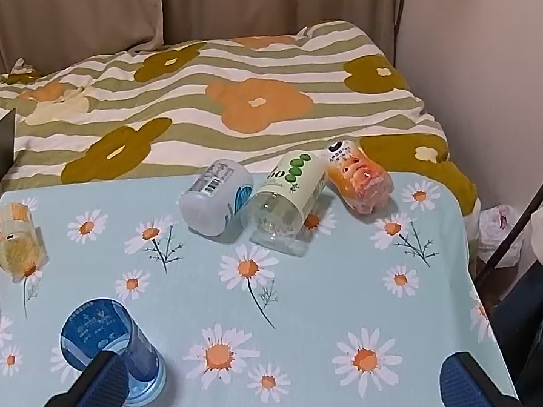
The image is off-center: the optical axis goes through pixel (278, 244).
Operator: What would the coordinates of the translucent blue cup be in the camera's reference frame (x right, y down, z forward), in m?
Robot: (-0.160, 0.066, 0.296)
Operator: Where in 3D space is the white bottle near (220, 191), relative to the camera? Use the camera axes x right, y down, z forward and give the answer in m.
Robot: (-0.065, -0.064, 0.398)
